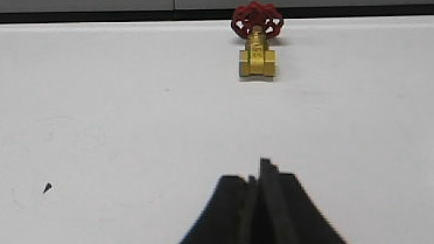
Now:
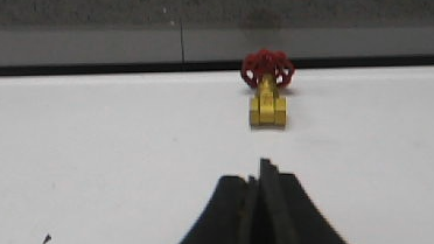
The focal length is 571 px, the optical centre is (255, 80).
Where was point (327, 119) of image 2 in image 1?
[314, 71]
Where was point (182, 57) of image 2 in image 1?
[173, 6]
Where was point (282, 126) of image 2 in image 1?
[272, 77]
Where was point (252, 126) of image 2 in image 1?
[242, 77]
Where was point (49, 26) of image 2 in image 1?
out of view
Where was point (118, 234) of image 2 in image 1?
[114, 183]
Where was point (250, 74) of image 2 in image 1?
[240, 24]
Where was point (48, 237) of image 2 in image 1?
[48, 186]
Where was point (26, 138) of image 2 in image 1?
[21, 88]
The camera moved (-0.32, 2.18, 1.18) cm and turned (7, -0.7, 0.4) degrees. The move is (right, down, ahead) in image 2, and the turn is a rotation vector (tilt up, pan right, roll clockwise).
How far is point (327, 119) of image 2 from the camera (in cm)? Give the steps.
In image 1: (314, 71)
Lens distortion: small
With the camera's turn undone = (314, 71) rotated by (-7, 0.7, -0.4) degrees = (322, 141)
Parallax in y = 141 - 119 = 22 px
Pixels from centre = 141 - 80 = 61 px
Depth = (focal length * move down - pixels from centre * move ahead) / parallax = (571 * 2.18 - 61 * 1.18) / 22 = (1244.78 - 71.98) / 22 = 1172.8 / 22 = 53.3 cm
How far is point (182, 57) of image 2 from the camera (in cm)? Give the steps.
In image 1: (173, 6)
Lens distortion: small
With the camera's turn undone = (173, 6) rotated by (-7, 0.7, -0.4) degrees = (180, 77)
Parallax in y = 77 - 57 = 20 px
Pixels from centre = 77 - 80 = -3 px
Depth = (focal length * move down - pixels from centre * move ahead) / parallax = (571 * 2.18 - (-3) * 1.18) / 20 = (1244.78 - (-3.54)) / 20 = 1248.32 / 20 = 62.4 cm
